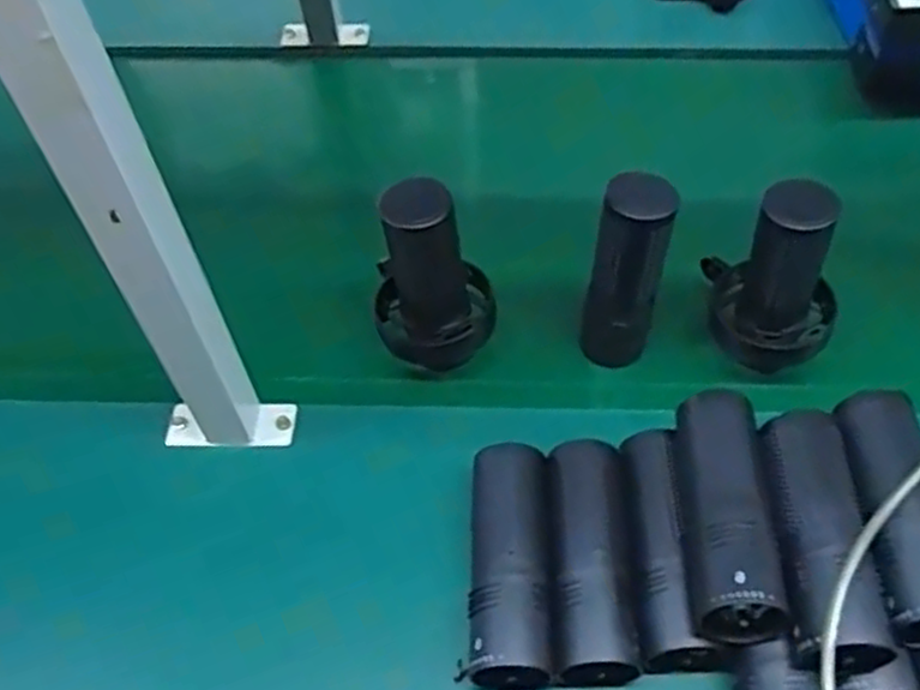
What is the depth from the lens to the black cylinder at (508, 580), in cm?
59.4
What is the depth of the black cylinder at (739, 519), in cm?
56.1
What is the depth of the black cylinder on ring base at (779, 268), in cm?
66.3
